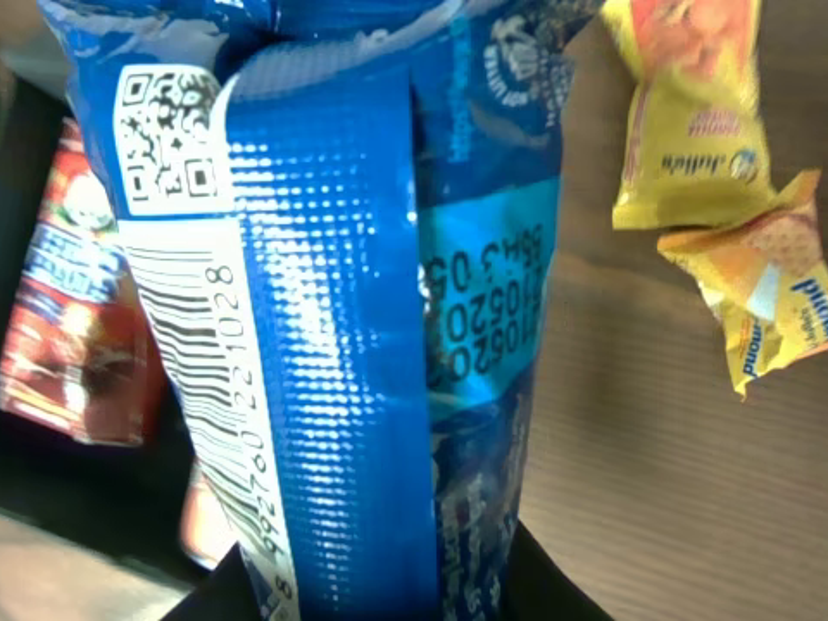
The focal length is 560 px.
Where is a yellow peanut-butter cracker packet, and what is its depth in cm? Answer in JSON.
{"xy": [789, 316], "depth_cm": 20.4}
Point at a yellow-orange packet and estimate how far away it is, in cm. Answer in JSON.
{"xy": [697, 181], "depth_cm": 23.3}
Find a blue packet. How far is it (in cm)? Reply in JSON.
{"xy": [325, 156], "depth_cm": 4.4}
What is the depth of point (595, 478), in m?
0.247
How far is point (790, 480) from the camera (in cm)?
23.1
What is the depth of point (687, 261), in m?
0.217
